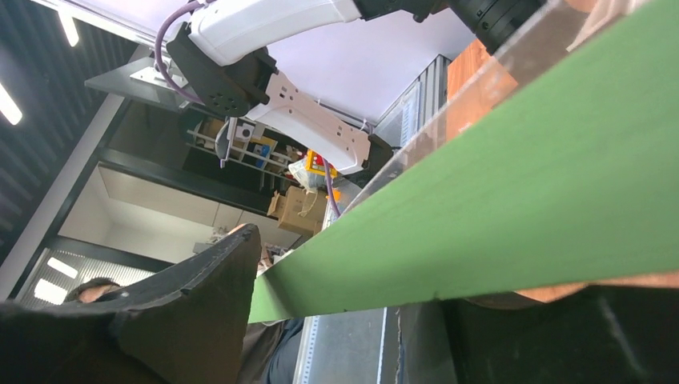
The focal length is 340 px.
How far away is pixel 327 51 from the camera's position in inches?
30.89

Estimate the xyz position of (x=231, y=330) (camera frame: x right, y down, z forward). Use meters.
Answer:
(-0.033, 0.045, 0.109)

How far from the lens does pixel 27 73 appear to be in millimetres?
2746

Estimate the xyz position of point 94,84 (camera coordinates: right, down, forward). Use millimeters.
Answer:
(-534, -235, 754)

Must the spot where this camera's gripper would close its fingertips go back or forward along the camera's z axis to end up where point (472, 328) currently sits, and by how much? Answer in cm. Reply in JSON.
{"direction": "back", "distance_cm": 9.0}

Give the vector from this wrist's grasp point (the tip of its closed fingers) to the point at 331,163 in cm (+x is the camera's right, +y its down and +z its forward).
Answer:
(-0.2, -6.0, 39.8)

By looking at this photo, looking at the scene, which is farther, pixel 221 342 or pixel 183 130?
pixel 183 130

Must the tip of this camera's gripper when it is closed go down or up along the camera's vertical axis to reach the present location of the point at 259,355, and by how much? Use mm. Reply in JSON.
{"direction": "down", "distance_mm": 546}

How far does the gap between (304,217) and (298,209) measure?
12.1 cm

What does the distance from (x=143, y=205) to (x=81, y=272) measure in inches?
36.41

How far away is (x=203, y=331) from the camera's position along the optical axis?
0.086 m

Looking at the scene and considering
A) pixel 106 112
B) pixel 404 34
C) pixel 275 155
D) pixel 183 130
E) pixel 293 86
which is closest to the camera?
pixel 293 86

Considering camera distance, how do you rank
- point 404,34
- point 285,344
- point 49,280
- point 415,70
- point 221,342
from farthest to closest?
point 49,280 → point 285,344 → point 415,70 → point 404,34 → point 221,342

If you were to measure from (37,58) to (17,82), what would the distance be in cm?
26.3

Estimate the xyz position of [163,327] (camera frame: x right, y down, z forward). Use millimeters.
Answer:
(-33, 27, 66)

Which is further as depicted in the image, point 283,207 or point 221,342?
point 283,207

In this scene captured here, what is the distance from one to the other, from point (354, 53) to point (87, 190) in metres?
4.222

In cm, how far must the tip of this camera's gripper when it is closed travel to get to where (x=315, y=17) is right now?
22.1

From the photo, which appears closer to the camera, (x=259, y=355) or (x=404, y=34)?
(x=404, y=34)

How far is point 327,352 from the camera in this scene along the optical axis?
0.778 metres

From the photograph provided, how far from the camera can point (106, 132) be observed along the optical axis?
3882 millimetres

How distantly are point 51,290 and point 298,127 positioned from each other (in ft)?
13.952

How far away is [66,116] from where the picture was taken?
3.410 metres

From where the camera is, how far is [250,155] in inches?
215.97

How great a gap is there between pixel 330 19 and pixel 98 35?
421.0 centimetres

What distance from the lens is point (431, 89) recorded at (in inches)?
28.45

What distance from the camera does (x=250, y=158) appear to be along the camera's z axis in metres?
5.503
